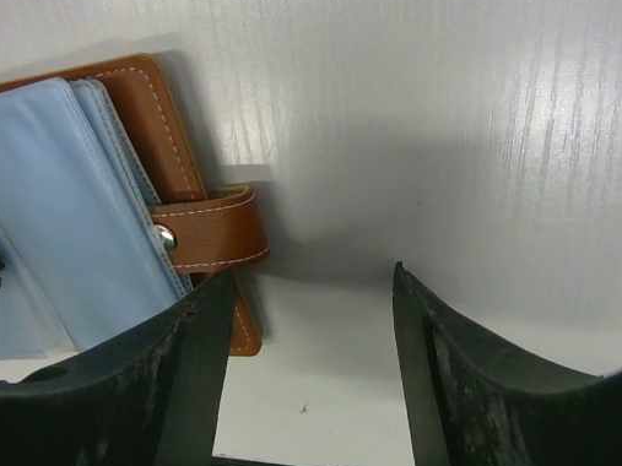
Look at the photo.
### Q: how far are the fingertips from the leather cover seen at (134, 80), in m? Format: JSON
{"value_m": 0.076}

